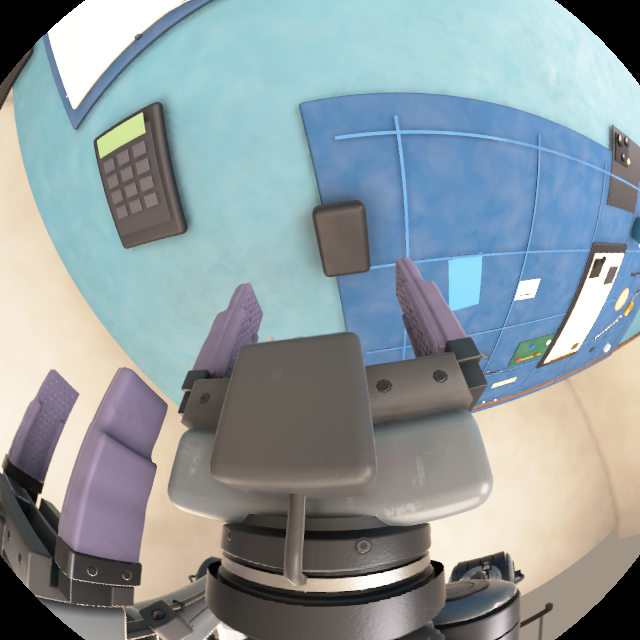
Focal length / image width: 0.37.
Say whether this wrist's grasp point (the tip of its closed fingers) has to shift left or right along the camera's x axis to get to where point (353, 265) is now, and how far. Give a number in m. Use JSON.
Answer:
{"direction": "right", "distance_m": 0.037}

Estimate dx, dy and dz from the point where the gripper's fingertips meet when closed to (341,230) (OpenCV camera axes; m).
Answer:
(0.021, -0.077, 0.094)

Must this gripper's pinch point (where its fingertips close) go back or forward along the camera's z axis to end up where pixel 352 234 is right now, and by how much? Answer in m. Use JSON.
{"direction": "forward", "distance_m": 0.097}

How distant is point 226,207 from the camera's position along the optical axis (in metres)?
0.26

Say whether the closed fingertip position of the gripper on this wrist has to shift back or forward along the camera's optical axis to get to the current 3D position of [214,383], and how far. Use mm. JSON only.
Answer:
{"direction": "back", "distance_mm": 77}

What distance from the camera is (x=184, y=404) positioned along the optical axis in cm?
8.6

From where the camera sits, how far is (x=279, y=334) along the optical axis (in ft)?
1.33

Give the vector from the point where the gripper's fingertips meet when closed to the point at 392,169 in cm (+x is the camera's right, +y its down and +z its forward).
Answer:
(7.9, -14.9, 6.9)

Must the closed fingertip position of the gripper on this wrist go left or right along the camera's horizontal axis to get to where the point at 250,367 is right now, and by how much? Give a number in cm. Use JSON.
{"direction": "left", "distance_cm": 1.9}

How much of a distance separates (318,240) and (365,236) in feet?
0.18

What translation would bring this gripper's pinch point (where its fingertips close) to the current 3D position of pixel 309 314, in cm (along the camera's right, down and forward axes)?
(-2.0, 1.3, 22.1)

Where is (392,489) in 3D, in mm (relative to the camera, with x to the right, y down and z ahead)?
(17, 39, 44)

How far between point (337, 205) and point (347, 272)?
8.3 centimetres

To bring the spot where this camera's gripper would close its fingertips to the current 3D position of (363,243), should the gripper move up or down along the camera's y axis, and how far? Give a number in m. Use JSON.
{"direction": "up", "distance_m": 0.066}

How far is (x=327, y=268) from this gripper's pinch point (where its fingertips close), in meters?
0.13

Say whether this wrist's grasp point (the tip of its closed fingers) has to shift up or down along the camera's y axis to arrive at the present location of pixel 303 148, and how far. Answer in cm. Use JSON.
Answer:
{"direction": "up", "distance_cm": 17.0}

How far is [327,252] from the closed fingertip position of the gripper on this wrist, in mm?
126

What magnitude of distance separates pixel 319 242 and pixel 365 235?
0.05m

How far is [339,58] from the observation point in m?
0.14

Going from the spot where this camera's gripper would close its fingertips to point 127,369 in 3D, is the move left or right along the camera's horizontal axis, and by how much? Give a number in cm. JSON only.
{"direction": "left", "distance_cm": 7.8}
